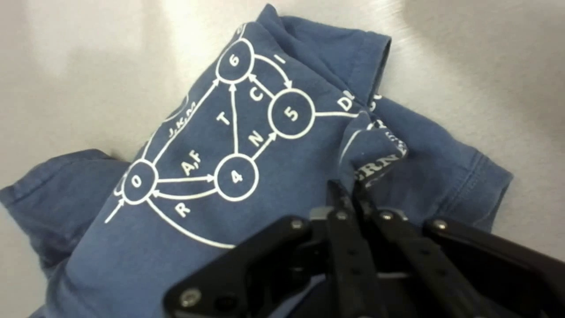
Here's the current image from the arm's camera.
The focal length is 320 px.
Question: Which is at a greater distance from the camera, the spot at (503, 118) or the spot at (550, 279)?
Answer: The spot at (503, 118)

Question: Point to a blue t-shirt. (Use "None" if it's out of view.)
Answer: (282, 176)

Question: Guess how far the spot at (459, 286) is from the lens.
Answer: Approx. 8.2 cm

